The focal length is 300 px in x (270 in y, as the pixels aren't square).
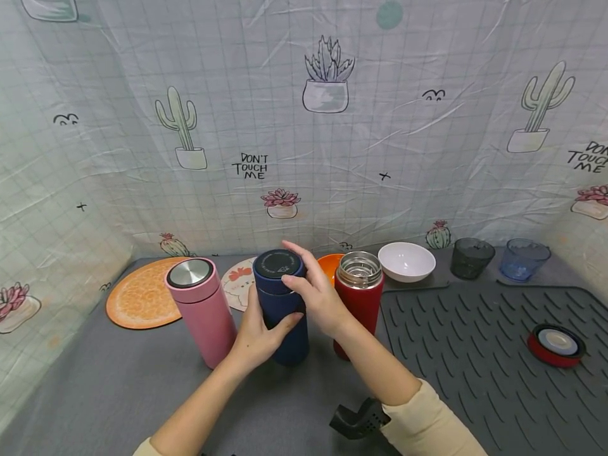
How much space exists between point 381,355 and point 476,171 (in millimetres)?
466

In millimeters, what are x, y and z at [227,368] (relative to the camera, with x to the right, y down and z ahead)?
(-96, 194, 369)

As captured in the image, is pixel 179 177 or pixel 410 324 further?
pixel 179 177

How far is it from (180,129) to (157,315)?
39.5cm

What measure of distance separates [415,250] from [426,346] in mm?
214

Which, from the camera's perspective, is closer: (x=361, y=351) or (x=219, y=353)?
(x=361, y=351)

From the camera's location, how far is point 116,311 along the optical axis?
1.949ft

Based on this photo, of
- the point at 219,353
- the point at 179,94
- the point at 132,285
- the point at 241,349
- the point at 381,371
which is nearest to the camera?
the point at 381,371

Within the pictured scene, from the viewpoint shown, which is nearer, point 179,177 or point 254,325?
point 254,325

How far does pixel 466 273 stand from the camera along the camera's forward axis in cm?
62.8

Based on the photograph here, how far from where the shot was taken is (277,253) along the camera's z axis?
39.0 cm

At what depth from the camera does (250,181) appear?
24.00 inches

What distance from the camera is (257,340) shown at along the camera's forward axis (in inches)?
14.98

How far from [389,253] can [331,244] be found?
0.14 meters

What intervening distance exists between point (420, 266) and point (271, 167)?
0.39m

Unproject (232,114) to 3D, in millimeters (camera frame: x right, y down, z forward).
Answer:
(-127, -222, 527)

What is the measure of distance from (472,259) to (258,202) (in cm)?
46.0

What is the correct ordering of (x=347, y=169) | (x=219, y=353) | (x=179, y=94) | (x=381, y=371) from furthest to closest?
(x=347, y=169)
(x=179, y=94)
(x=219, y=353)
(x=381, y=371)

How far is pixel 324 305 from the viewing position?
0.33 m

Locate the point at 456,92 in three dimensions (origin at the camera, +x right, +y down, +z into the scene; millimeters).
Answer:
(255, -250, 504)

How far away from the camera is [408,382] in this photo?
0.33m

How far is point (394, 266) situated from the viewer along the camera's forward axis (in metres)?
0.65

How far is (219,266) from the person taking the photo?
2.492 feet
